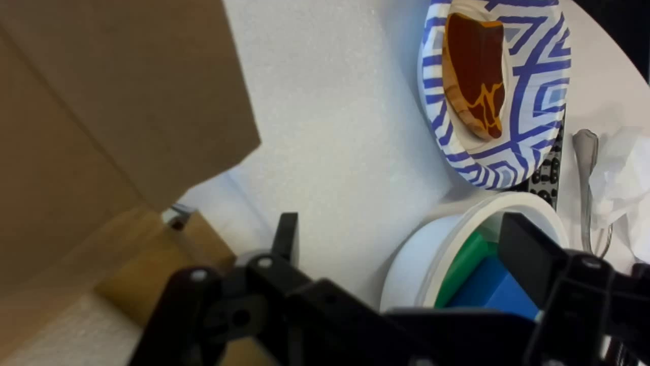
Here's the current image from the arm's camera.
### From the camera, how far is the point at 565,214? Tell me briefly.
About 14.7 inches from the camera.

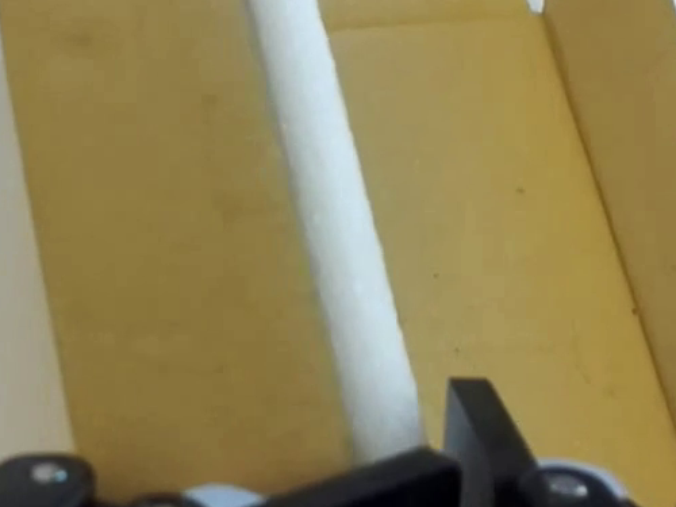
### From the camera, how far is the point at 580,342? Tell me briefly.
About 12.3 inches from the camera.

